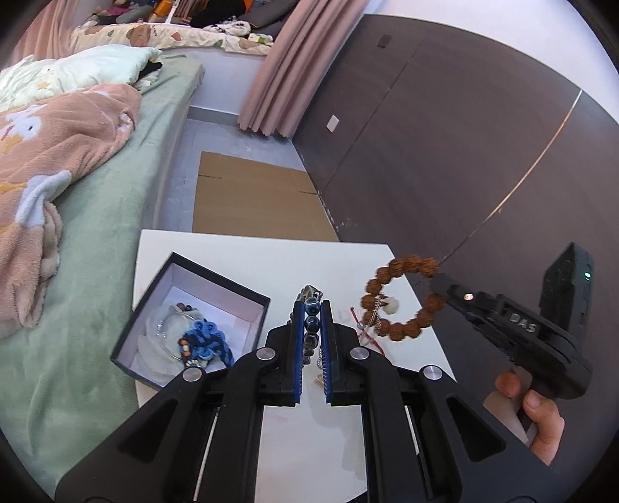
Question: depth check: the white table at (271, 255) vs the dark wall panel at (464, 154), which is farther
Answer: The dark wall panel

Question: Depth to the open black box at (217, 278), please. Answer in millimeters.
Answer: 209 mm

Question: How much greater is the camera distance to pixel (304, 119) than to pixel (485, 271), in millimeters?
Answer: 1017 mm

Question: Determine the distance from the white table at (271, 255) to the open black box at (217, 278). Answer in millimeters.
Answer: 129 mm

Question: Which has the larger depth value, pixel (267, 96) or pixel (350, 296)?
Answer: Pixel (267, 96)

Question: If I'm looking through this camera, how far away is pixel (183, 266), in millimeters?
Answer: 205 mm

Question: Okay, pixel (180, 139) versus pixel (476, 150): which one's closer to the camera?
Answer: Pixel (476, 150)

